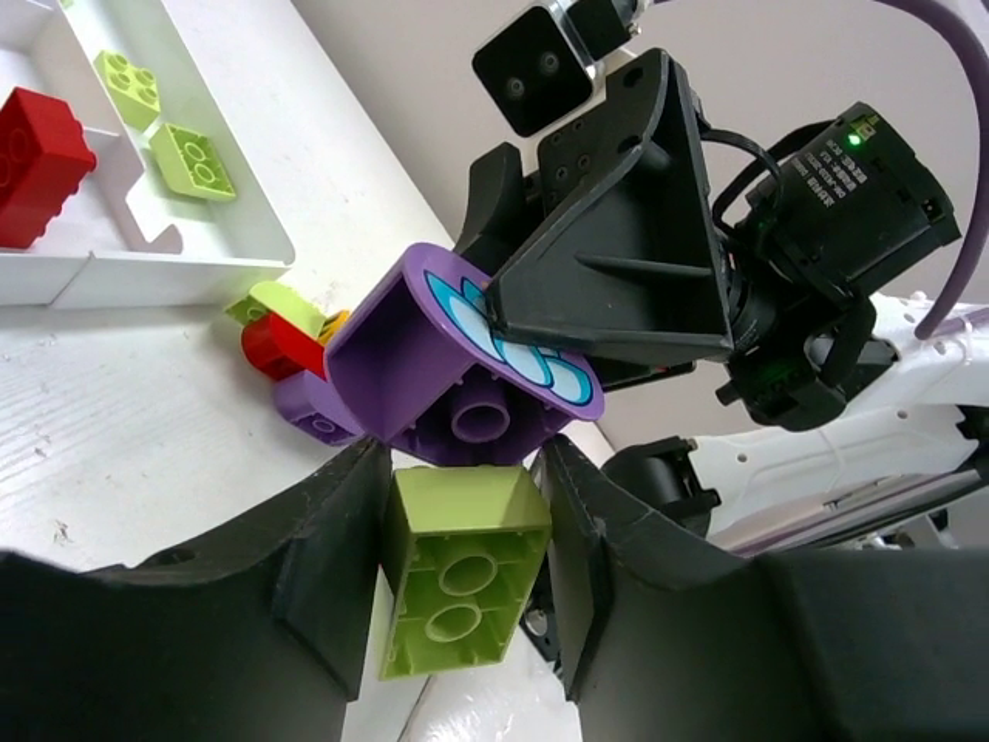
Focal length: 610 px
Were the red lego located at (47,158) and the lime green brick located at (465,529) swapped, would the camera then see the red lego located at (47,158) to the left or right of the lime green brick located at (465,529)? Answer: Right.
If the image is split into two equal columns numbered 0 and 1 from the left, which holds the red lego located at (47,158), column 0 or column 1? Answer: Column 0.
Is `depth(the lime green brick located at (465,529)) - depth(the red lego located at (47,158))` negative or positive? Answer: Negative.
Scanning upward from the bottom edge of the image, which of the lime green brick located at (465,529) or the red lego located at (47,158) do you hit first? Answer: The lime green brick.
